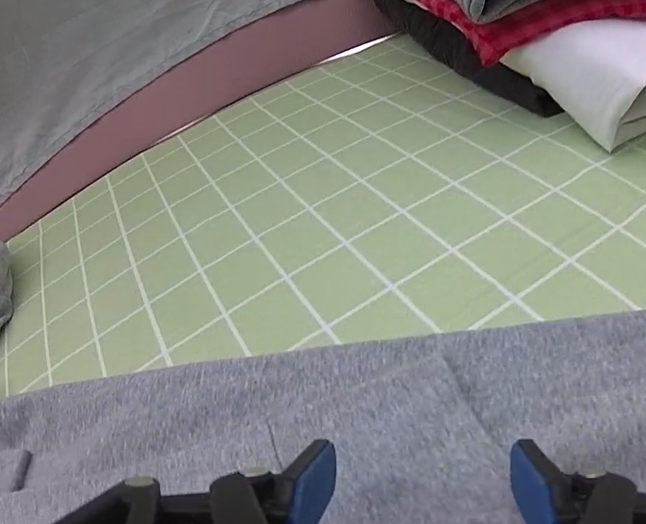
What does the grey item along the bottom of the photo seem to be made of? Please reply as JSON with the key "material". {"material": "fabric"}
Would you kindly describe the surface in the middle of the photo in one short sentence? It is a light green surface with a grid of white lines.
Depth reading at the spot seen at (62, 6), in cm? 40.0 cm
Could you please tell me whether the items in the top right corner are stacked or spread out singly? Stacked in a pile
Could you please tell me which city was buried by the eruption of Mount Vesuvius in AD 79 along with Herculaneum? Pompeii was buried along with Herculaneum in that eruption.
